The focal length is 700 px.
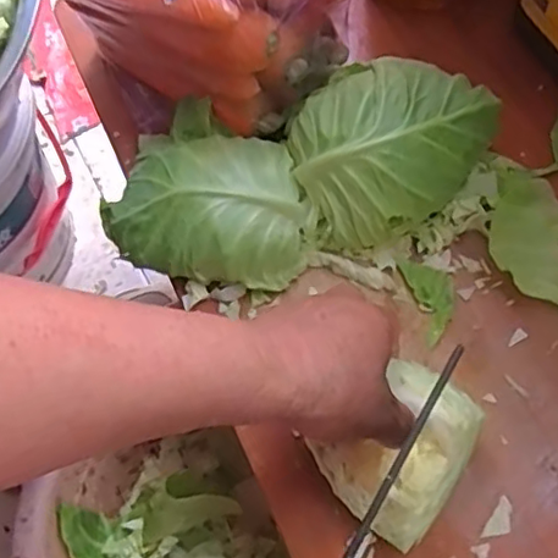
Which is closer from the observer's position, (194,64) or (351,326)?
(351,326)

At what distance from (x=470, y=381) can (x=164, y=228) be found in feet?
0.741

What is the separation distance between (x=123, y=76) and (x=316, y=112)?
0.194m

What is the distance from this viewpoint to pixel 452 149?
0.470 metres

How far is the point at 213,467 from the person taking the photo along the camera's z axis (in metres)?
0.665

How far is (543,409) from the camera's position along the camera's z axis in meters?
0.446

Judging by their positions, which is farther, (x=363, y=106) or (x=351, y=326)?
(x=363, y=106)

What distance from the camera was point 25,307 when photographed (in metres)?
0.260

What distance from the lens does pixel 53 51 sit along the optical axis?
3.026 feet

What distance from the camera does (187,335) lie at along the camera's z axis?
30.0 centimetres

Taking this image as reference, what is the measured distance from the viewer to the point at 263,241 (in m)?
0.467

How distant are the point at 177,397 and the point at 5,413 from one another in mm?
69

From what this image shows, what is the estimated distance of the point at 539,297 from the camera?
0.467 meters

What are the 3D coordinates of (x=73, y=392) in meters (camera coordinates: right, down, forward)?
(-0.076, 0.042, 0.261)

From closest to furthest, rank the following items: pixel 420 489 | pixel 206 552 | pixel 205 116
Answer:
pixel 420 489 → pixel 205 116 → pixel 206 552

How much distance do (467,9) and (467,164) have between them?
191mm

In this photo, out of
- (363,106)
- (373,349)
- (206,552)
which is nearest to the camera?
(373,349)

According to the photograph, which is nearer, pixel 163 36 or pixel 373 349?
pixel 373 349

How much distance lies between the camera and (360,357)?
345mm

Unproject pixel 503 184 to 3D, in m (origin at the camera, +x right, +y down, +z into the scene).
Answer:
(0.162, -0.068, 0.500)

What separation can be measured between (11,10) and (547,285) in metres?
0.420

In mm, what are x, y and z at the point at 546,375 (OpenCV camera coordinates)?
(173, 62, 453)

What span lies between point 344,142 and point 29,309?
0.860 ft
